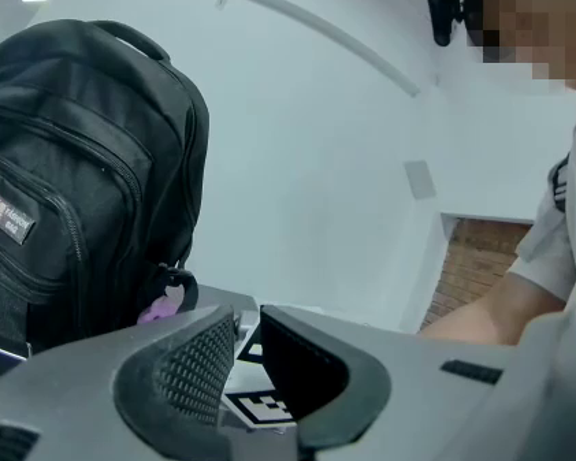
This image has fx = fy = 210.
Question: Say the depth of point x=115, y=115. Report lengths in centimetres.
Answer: 11.6

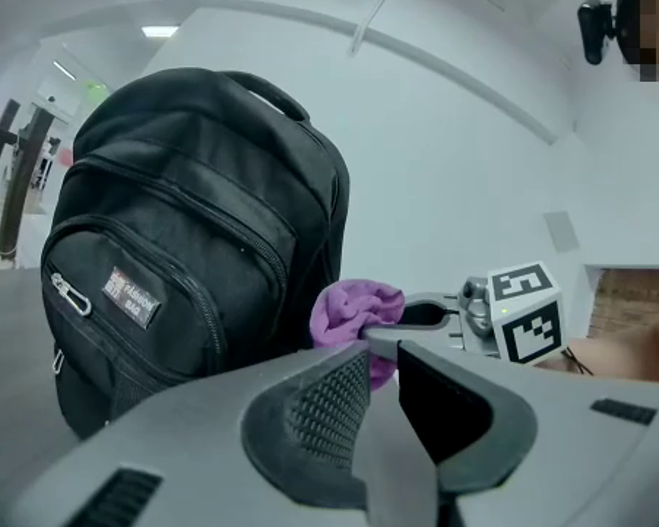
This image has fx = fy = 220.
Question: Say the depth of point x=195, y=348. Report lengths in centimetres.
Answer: 13.6

